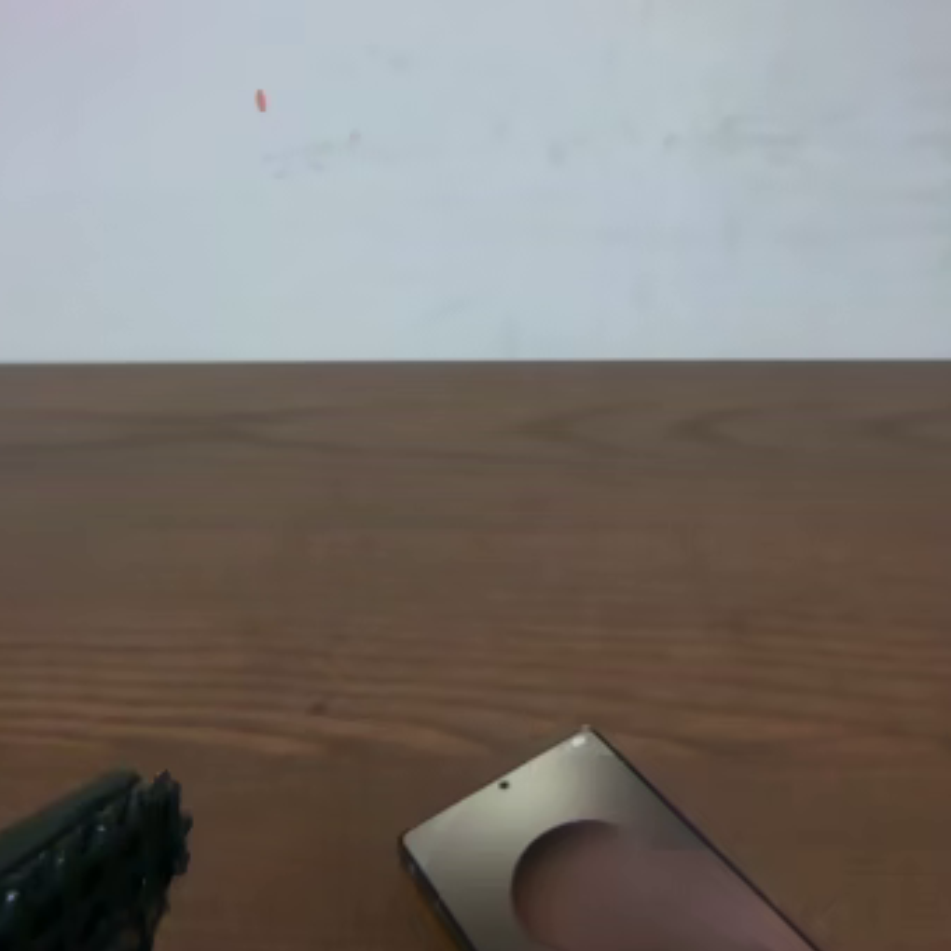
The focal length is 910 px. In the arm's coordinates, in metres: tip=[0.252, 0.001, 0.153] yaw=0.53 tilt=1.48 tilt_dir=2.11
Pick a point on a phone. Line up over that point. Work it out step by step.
Phone: pixel (594, 907)
Going straight down, the gripper lands: below the image
Gap right in the image ≈ 0.004 m
Gap up in the image ≈ 0.100 m
Image right, in the arm's axes = (cos(yaw), sin(yaw)) = (cos(0.53), sin(0.53)) = (0.863, 0.506)
Image up, in the arm's axes = (-sin(yaw), cos(yaw)) = (-0.506, 0.863)
Move = gap right × image right + gap up × image up = 0.004 × (0.863, 0.506) + 0.100 × (-0.506, 0.863) = (-0.047, 0.088) m
Goal = tip + move = (0.252, 0.001) + (-0.047, 0.088) = (0.205, 0.089) m
Distance to move = √((-0.047)² + 0.088²) = 0.100 m
Lined up before the move (within 0.02 m)? 0.100 ≥ 0.02, so no
